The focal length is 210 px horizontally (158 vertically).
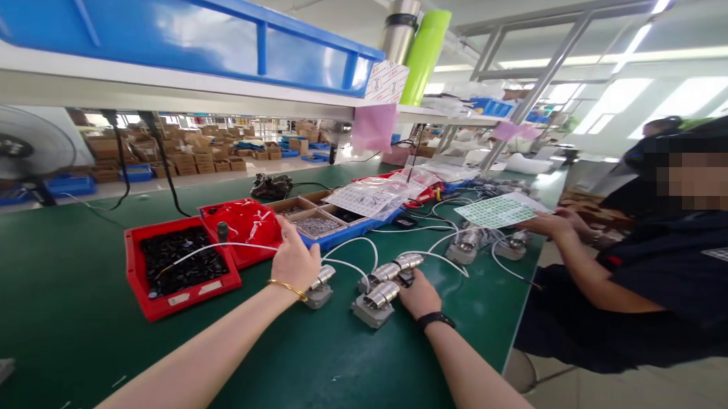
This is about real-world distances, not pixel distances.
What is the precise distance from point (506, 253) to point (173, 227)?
37.72 inches

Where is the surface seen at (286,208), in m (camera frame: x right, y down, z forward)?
(-0.278, 0.020, 0.720)

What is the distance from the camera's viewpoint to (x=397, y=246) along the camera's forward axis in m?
0.84

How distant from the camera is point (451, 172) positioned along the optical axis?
133.7cm

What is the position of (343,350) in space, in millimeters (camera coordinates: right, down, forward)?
(-38, 350, 370)

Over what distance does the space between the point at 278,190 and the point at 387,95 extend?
24.40 inches

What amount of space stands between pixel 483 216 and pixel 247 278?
76.1 cm

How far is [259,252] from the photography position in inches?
18.39

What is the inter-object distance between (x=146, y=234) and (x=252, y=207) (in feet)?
0.83

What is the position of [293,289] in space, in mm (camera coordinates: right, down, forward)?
(-94, 153, 268)

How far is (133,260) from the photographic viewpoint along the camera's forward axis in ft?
1.00

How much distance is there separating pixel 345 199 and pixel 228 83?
0.56m

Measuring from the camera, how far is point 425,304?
41.7cm

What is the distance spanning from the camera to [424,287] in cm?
45.6

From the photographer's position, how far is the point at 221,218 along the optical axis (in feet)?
1.53

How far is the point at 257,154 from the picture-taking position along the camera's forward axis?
14.506 feet

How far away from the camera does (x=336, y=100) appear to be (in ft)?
1.22
